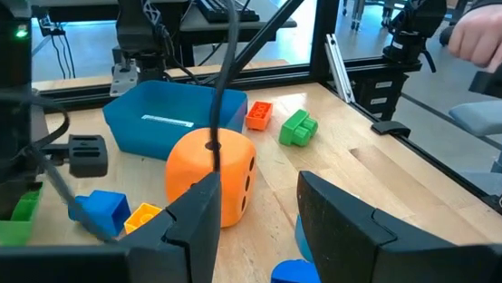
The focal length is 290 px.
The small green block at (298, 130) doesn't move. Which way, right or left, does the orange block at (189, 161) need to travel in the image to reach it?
Right

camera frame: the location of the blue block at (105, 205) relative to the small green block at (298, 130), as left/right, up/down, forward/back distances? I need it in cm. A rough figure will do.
23 centimeters to the left, 8 centimeters down, 13 centimeters back

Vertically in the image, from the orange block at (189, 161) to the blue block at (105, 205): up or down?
Down

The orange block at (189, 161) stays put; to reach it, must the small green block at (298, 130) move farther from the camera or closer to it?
Closer

